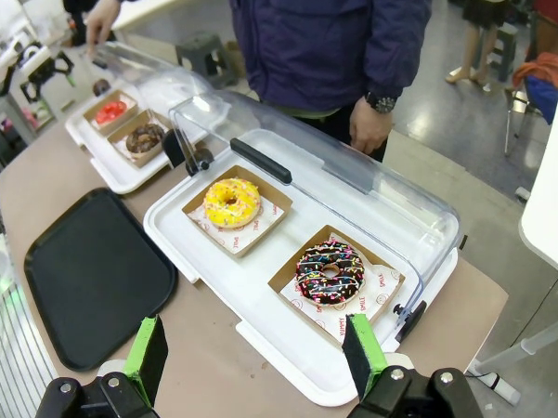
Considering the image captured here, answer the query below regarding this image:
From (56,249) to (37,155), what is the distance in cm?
43.1

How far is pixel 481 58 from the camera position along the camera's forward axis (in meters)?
1.875

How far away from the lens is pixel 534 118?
171.9cm

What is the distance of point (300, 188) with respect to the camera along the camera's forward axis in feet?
1.869

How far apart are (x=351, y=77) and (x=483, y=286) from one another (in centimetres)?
46.4

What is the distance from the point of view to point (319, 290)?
43.5 cm

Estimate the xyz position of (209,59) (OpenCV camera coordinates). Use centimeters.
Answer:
(-45.4, -98.0, 202.9)

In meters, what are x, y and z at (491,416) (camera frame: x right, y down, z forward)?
(0.794, 0.764, 0.893)

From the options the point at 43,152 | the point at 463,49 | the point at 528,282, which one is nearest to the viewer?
the point at 43,152

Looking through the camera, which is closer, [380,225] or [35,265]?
[380,225]

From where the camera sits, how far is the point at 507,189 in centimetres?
145.5

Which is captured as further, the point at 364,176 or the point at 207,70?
the point at 207,70

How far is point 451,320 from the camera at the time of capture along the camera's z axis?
1.351ft

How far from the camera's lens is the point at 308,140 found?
0.588m

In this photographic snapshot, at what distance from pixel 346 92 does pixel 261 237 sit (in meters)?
0.364

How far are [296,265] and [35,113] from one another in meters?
2.498

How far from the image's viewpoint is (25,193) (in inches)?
28.95

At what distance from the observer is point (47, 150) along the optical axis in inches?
32.70

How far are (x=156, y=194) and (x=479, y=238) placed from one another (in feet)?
4.459

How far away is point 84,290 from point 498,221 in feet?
5.348

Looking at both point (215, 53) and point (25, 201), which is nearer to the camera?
point (25, 201)

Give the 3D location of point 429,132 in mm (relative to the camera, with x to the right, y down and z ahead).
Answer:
(866, -444, 1773)

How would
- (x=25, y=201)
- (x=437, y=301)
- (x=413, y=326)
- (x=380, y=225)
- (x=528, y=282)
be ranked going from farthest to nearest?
(x=528, y=282) > (x=25, y=201) > (x=380, y=225) > (x=437, y=301) > (x=413, y=326)
